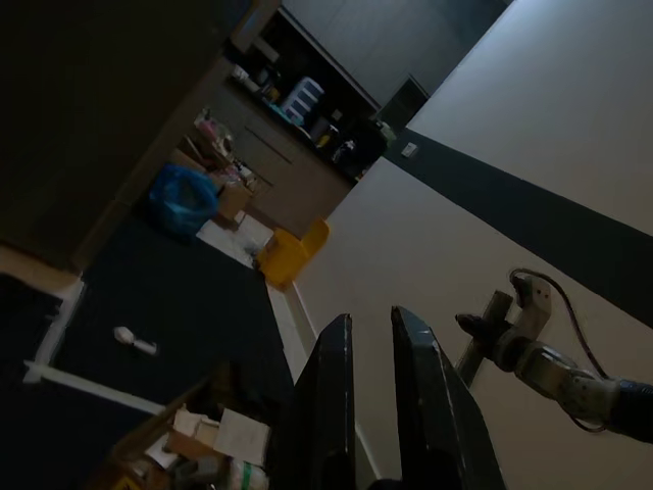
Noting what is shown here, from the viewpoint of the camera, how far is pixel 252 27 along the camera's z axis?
1050mm

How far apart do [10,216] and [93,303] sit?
0.950ft

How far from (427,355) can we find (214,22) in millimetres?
1084

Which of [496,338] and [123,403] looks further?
[123,403]

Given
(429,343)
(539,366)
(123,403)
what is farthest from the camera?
(123,403)

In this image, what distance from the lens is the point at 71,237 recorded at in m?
1.088

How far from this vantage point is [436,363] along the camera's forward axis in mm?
83

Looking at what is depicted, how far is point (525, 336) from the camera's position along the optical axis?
564mm

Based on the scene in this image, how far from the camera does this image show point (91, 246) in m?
1.114

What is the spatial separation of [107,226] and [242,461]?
693 millimetres

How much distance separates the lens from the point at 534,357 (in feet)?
1.750

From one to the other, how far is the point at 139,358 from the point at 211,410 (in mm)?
281

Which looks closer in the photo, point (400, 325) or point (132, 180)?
point (400, 325)

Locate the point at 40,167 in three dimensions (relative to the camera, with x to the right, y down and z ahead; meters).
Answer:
(-0.694, -0.183, 0.989)

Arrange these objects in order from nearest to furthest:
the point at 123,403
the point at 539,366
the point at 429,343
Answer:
the point at 429,343
the point at 539,366
the point at 123,403

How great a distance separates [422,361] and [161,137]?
1091 millimetres

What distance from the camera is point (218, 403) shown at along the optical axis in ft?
2.989

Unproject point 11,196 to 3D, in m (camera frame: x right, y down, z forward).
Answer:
(-0.772, -0.116, 1.001)

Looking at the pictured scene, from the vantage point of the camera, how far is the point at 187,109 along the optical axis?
1.030 meters

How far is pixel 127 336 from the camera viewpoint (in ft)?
3.494

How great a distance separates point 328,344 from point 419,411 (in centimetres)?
2.7

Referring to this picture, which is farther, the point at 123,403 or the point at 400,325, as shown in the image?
the point at 123,403

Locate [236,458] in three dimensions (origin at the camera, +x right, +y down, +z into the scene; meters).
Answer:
(-0.189, 0.441, 0.842)
